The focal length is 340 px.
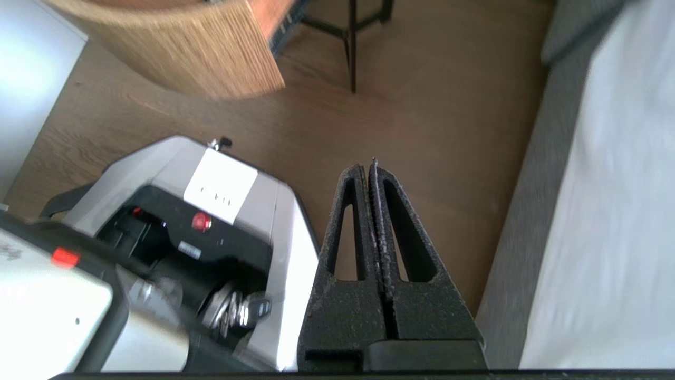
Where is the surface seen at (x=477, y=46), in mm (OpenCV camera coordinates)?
(349, -363, 850)

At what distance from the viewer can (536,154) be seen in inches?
26.42

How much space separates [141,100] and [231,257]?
56.2 cm

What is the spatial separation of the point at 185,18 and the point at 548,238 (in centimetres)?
54.8

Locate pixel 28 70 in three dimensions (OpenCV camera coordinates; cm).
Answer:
(-73.3, -28.2, 79.1)

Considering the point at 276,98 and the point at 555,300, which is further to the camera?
the point at 276,98

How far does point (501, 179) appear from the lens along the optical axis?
798mm

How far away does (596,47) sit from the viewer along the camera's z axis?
0.546 m

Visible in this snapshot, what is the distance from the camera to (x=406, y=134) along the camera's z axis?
0.842m

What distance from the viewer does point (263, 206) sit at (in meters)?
0.608

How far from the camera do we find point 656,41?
0.422 m

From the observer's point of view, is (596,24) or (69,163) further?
(69,163)

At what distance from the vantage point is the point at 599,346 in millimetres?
359

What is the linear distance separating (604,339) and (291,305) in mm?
431

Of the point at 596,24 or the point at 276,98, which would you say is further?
the point at 276,98

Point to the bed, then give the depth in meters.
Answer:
(606, 211), 0.406 meters

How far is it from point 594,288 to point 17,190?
1.255 meters

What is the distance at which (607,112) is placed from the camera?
464 mm
